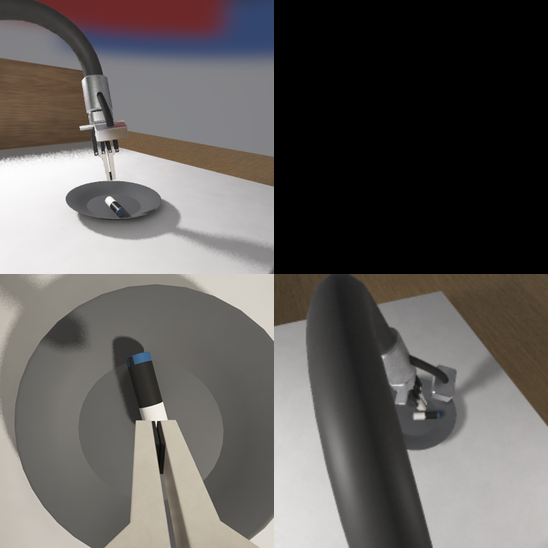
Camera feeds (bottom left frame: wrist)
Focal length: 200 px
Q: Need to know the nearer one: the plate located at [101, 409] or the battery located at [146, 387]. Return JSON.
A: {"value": "battery"}
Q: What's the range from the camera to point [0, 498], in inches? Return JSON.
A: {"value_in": 8.1}
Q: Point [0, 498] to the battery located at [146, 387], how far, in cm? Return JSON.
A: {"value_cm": 19.3}
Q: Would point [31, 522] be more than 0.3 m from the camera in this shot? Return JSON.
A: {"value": false}
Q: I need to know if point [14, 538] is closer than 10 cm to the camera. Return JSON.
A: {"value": false}
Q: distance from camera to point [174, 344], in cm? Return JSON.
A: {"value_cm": 14.4}
